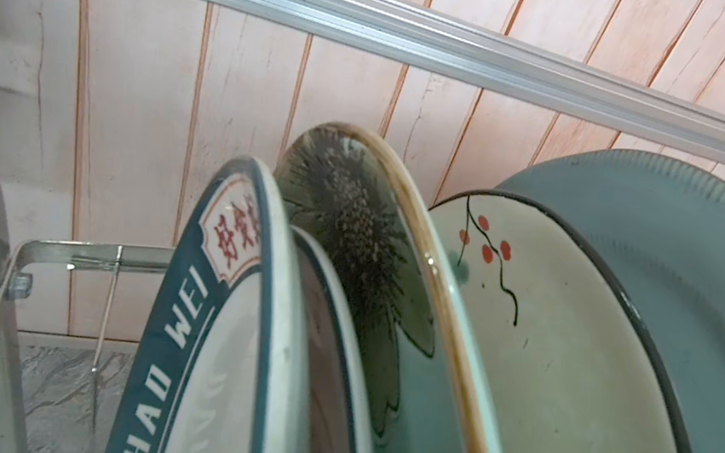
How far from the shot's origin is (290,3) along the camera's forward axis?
1.336 feet

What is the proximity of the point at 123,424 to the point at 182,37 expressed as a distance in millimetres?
298

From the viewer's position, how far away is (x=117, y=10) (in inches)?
17.58

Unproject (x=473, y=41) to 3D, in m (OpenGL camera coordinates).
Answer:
(0.088, 0.136, -0.434)

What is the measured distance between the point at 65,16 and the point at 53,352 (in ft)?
0.98

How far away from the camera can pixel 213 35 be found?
0.45m

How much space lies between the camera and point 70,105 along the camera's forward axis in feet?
1.62

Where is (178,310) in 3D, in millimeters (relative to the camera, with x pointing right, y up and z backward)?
(-59, -26, -219)

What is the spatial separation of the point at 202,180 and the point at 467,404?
0.47 m

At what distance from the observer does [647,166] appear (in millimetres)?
146

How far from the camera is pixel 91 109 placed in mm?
495

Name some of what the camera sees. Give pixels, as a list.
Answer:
- flowered plate (362, 248)
- berry plate (582, 388)

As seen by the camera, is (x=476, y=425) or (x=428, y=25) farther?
(x=428, y=25)

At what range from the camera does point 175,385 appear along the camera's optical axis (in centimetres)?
21.9

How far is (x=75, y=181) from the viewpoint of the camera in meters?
0.54

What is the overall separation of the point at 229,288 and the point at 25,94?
0.38 meters
